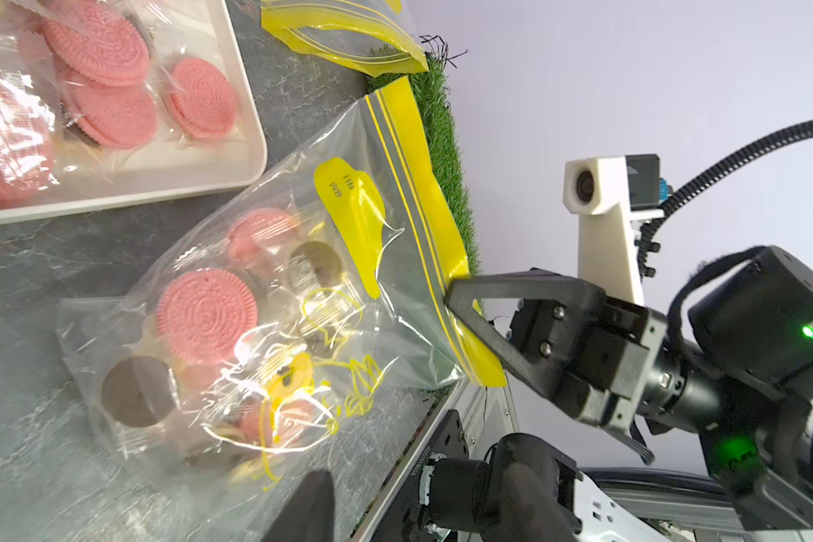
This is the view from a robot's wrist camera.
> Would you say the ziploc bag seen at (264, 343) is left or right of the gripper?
Left
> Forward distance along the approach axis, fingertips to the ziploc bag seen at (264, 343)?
0.083 m
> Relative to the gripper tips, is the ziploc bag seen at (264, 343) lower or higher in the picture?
Higher
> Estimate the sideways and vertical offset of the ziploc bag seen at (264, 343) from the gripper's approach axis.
Left: 0.063 m, down: 0.024 m
